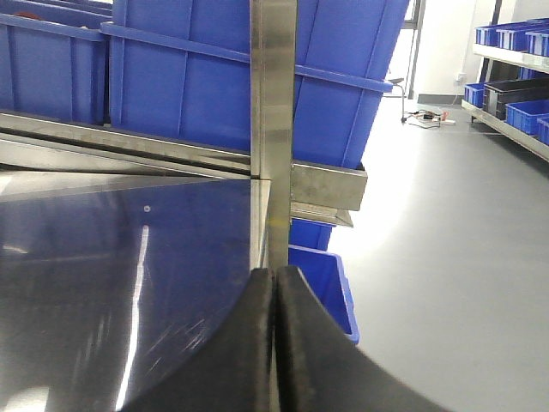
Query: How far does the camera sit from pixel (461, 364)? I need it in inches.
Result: It's roughly 53.2 in from the lens.
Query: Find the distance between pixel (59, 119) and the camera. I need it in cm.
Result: That's 71.6 cm.
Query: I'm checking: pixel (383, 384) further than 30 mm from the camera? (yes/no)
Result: yes
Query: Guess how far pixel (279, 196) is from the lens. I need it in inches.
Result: Around 26.9 in.
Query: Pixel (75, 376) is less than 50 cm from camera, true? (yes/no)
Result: yes
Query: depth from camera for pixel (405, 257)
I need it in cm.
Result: Its depth is about 194.4 cm.
